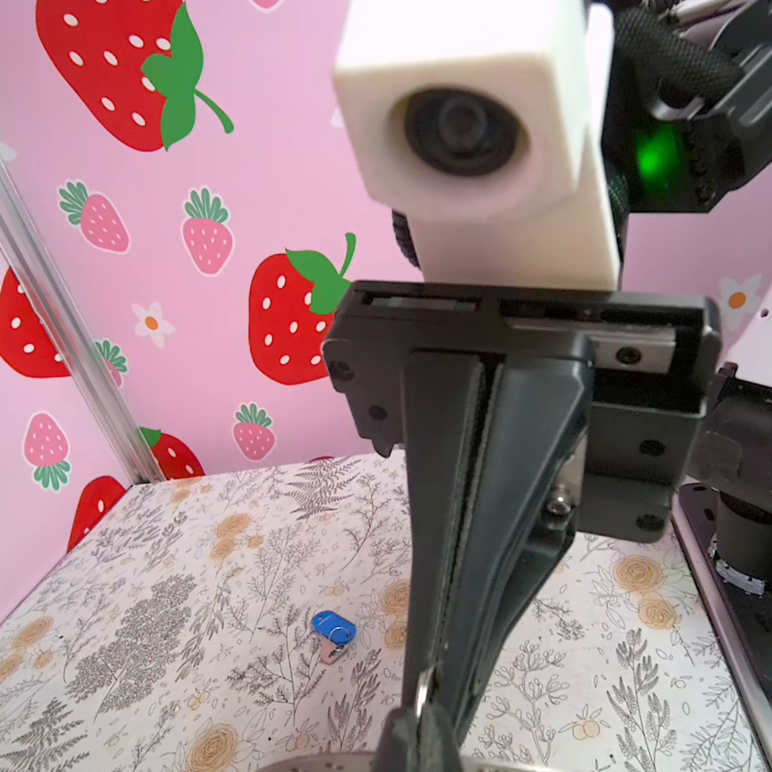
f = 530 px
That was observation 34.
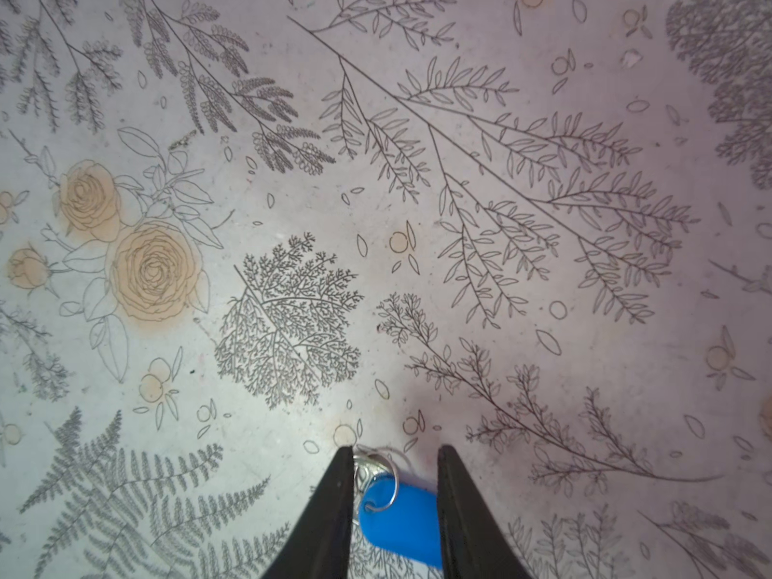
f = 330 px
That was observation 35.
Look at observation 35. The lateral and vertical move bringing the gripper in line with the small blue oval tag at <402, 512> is 0.003 m to the right and 0.034 m down.
